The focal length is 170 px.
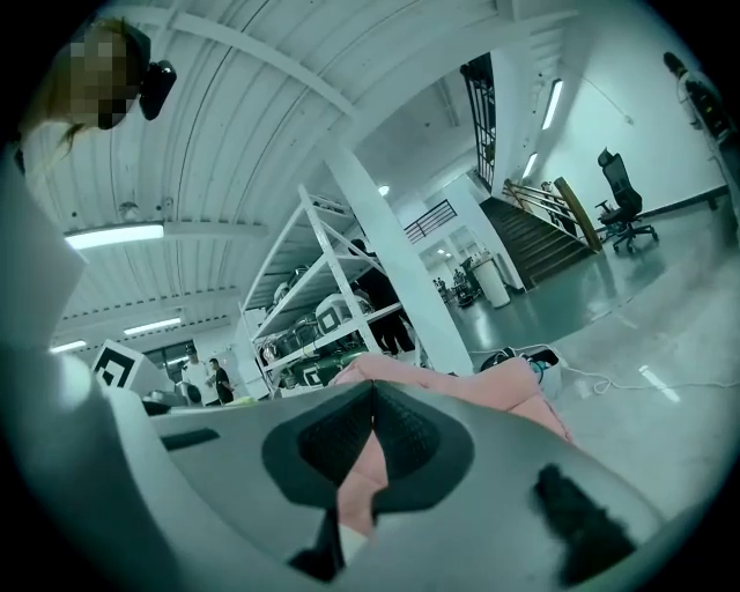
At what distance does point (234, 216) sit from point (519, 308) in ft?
13.49

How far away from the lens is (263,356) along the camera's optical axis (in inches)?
79.76

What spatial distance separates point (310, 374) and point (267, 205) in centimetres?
220.7

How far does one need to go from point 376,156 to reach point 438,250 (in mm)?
4124

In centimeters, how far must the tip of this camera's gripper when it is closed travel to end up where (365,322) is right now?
84.8

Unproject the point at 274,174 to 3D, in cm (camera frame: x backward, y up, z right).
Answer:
(-164.7, 143.1, -115.8)

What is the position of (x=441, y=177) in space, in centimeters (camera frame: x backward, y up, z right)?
(-591.7, 470.5, 269.8)

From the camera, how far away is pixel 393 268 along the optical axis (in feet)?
4.35

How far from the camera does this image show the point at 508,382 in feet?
1.73

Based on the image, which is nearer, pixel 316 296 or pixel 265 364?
pixel 316 296

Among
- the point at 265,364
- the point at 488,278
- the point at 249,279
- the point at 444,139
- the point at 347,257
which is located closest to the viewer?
the point at 347,257

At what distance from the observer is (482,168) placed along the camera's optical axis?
4.64m

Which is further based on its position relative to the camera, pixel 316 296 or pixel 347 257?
pixel 316 296

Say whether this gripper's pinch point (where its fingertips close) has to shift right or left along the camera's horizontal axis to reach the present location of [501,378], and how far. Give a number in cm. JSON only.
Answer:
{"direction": "right", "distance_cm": 50.1}

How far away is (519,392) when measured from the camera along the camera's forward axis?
49.2cm

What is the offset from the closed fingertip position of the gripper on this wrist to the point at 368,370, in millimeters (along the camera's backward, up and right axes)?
(-620, -274, -15)

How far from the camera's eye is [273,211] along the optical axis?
7.043 feet

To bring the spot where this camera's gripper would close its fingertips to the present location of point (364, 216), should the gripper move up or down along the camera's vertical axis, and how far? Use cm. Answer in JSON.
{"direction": "up", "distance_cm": 71.8}

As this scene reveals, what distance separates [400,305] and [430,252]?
19.239 ft

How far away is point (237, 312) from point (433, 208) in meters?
7.52

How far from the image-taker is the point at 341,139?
1.41 m

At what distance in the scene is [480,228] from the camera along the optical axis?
112.36 inches

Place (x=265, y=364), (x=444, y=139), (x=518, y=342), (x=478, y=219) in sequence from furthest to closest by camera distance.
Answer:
(x=444, y=139)
(x=478, y=219)
(x=265, y=364)
(x=518, y=342)

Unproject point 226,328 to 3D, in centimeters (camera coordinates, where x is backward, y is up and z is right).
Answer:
(-380.7, -88.9, -392.1)

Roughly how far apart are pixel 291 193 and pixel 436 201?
6226 mm

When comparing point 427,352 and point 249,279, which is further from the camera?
point 249,279

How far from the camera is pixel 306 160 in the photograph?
1652mm
